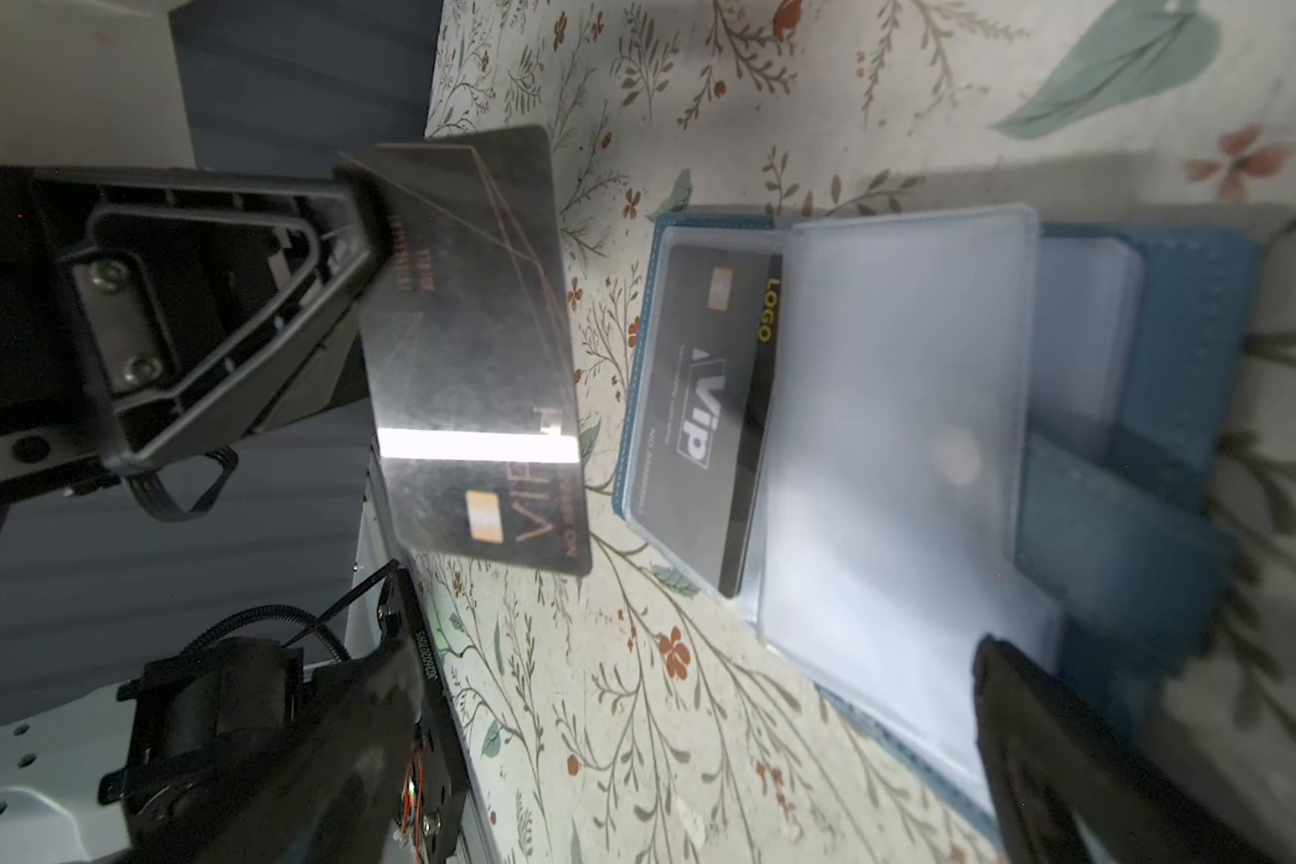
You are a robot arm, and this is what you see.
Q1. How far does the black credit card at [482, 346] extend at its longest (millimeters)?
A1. 84 mm.

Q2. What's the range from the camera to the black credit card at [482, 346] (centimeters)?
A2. 11.6 cm.

